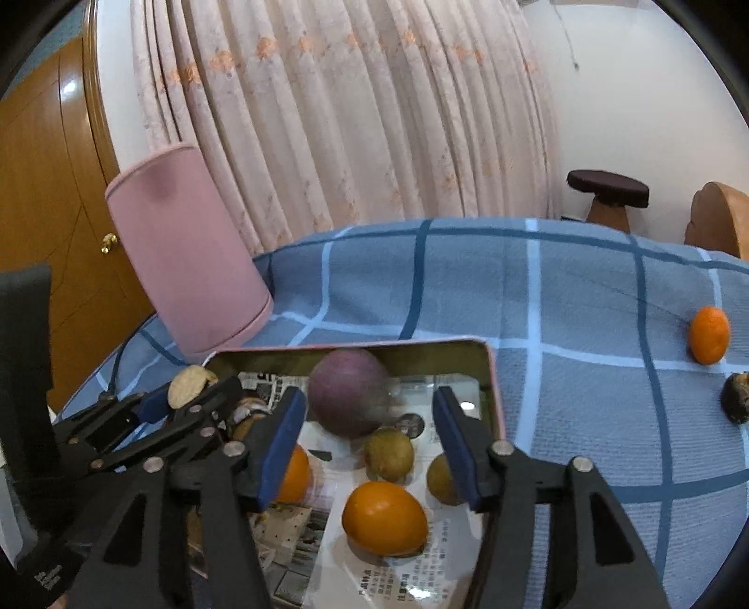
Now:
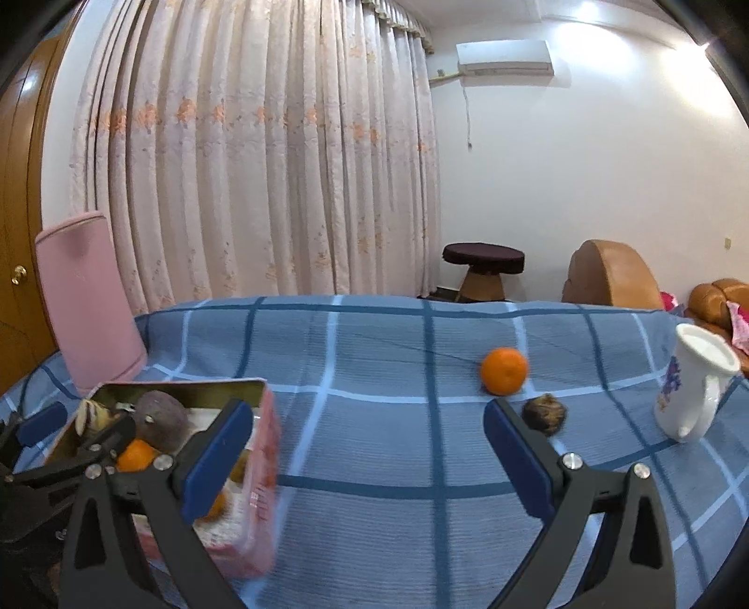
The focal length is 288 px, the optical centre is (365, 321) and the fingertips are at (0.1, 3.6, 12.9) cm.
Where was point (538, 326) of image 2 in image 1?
[729, 284]
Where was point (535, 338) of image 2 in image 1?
[727, 299]
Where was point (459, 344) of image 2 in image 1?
[668, 294]
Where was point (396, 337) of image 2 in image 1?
[608, 278]
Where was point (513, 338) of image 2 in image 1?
[711, 295]
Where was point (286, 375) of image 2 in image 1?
[478, 322]
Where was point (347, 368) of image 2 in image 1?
[556, 316]
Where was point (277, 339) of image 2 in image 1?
[460, 274]
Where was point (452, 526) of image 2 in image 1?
[672, 534]
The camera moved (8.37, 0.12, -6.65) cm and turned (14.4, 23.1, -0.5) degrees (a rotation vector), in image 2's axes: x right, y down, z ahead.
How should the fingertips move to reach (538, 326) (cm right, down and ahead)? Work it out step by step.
In image 1: (729, 284)
Lens distortion: too large to triangulate
Depth by eye ~ 28.5 cm
Right of the camera ~ 19.7 cm
Down from the camera ~ 0.6 cm
Offset = (right, down, depth) - fingertips = (19.7, 0.6, 28.5) - (0.1, 3.6, 12.9) = (19.6, -3.0, 15.6) cm
Between the fingers? no
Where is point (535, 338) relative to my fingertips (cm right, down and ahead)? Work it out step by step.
In image 1: (727, 299)
Lens distortion: too large to triangulate
Depth by eye ~ 28.0 cm
Right of the camera ~ 19.0 cm
Down from the camera ~ 2.0 cm
Offset = (right, down, depth) - fingertips = (19.0, 2.0, 28.0) - (0.1, 3.6, 12.9) = (18.9, -1.6, 15.1) cm
Between the fingers? no
